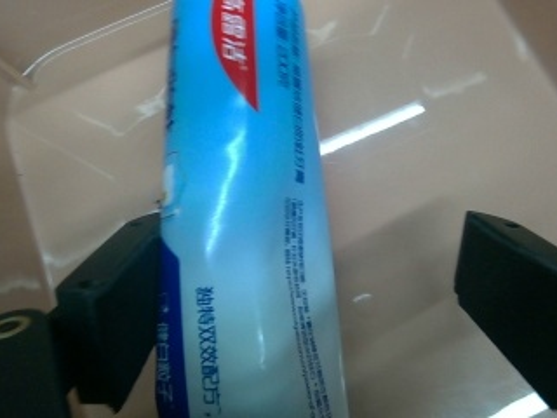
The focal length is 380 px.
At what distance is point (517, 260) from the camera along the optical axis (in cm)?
8.7

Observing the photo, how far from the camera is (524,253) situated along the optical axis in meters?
0.085

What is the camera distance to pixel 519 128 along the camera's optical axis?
0.532 ft

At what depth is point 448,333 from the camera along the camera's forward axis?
14.9 centimetres

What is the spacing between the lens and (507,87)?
6.52 inches

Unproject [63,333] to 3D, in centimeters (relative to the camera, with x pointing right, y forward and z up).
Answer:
(-3.8, 6.6, -2.2)

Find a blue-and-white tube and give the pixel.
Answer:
(251, 216)

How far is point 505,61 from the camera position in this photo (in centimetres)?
16.8

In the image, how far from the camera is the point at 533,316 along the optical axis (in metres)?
0.084

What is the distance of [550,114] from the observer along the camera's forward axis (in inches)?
6.38
